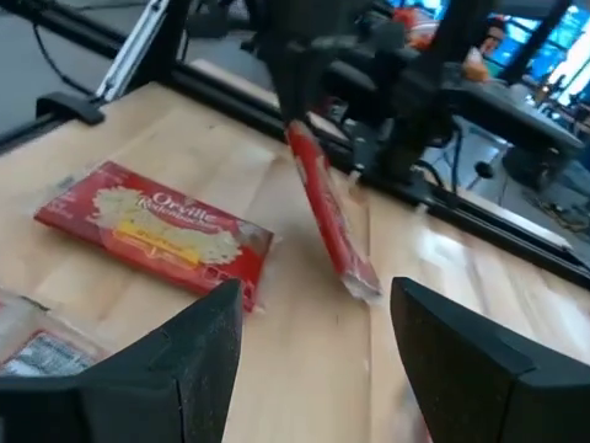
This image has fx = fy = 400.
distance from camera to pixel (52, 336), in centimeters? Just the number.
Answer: 20.8
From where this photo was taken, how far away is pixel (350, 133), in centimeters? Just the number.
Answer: 67.4
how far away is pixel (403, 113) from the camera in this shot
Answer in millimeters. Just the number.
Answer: 530
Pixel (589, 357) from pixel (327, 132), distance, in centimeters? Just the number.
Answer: 44.0
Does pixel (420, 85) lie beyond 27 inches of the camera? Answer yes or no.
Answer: no
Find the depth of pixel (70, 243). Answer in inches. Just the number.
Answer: 10.8
